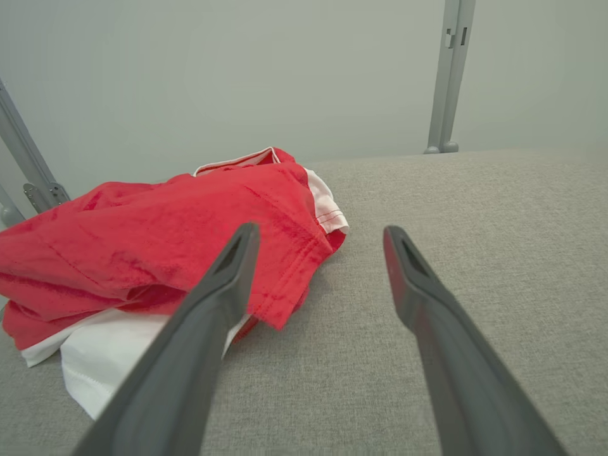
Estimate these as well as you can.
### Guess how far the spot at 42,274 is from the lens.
Approximately 188 millimeters

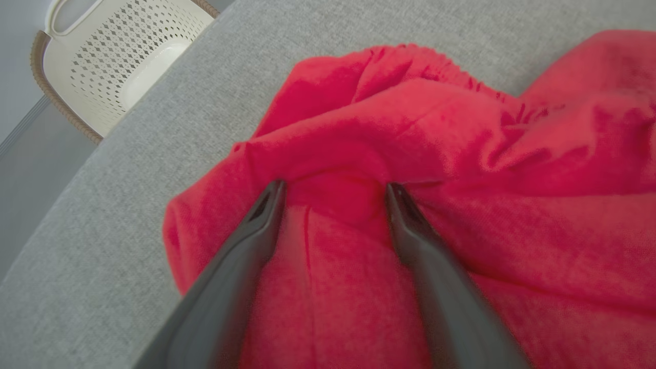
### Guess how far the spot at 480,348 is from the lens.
Approximately 55 millimeters

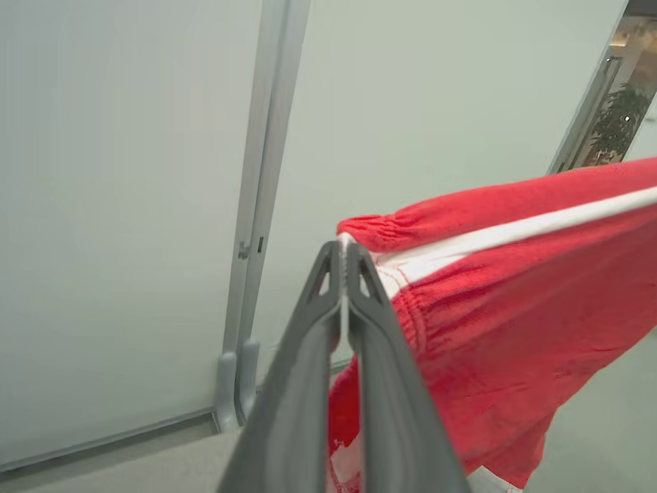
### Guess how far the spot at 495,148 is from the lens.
Approximately 862 millimeters

